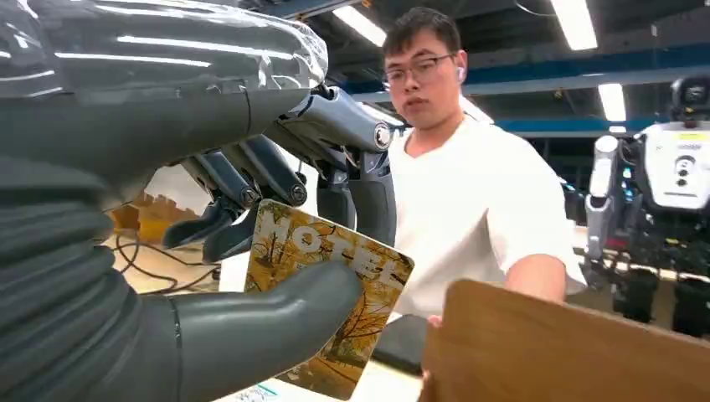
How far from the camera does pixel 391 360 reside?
38.7 cm

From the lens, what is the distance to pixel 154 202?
845mm

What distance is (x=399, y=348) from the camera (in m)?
0.40

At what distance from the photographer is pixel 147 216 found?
829 millimetres

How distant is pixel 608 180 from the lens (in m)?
1.73

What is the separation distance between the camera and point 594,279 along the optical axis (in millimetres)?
1832

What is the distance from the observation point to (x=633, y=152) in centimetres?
167.7

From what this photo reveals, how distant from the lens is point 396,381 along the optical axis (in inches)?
14.18
